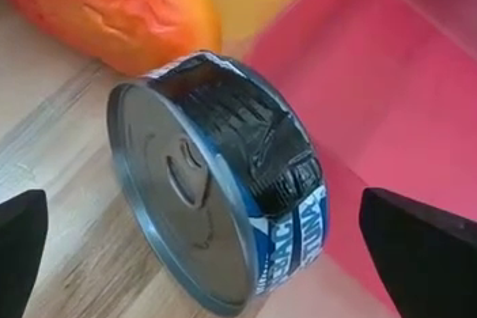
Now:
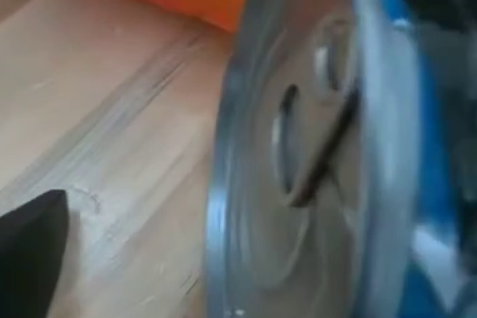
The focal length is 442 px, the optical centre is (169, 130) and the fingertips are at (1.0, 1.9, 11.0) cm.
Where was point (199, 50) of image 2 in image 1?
[101, 76]
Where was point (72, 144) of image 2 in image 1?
[15, 137]
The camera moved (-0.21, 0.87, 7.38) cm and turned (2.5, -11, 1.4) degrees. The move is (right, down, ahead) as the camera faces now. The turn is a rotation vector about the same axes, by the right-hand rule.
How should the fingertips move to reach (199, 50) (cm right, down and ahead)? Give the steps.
Match in image 1: (101, 76)
Lens distortion: small
With the camera's turn undone = (101, 76) rotated by (-2.5, 11, -1.4) degrees = (185, 97)
Shift in y = 97 - 50 = 47 px
Pixels from centre = 97 - 130 = -33 px
Depth = (focal length × move down - pixels from centre × move ahead) / shift = (442 × 0.87 - (-33) × 7.38) / 47 = (384.54 - (-243.54)) / 47 = 628.08 / 47 = 13.4 cm
Right of the camera = (x - centre x) × depth / focal length = (199 - 169) × 13.4 / 442 = 0.9 cm
Down from the camera = (y - centre y) × depth / focal length = (50 - 130) × 13.4 / 442 = -2.4 cm
Offset = (right, down, depth) - fingertips = (0.9, -2.4, 13.4) - (1.0, 1.9, 11.0) = (-0.1, -4.3, 2.4) cm
Would closing now pinch that exact spot? no
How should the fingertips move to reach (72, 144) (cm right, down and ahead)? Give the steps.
Match in image 1: (15, 137)
Lens distortion: small
With the camera's turn undone = (15, 137) rotated by (-2.5, 11, -1.4) degrees = (105, 158)
Shift in x = 105 - 72 = 33 px
Pixels from centre = 105 - 169 = -64 px
Depth = (focal length × move right - pixels from centre × move ahead) / shift = (442 × (-0.21) - (-64) × 7.38) / 33 = (-92.82 - (-472.32)) / 33 = 379.5 / 33 = 11.5 cm
Right of the camera = (x - centre x) × depth / focal length = (72 - 169) × 11.5 / 442 = -2.5 cm
Down from the camera = (y - centre y) × depth / focal length = (144 - 130) × 11.5 / 442 = 0.4 cm
Offset = (right, down, depth) - fingertips = (-2.5, 0.4, 11.5) - (1.0, 1.9, 11.0) = (-3.5, -1.5, 0.5) cm
Would closing now pinch that exact spot? maybe
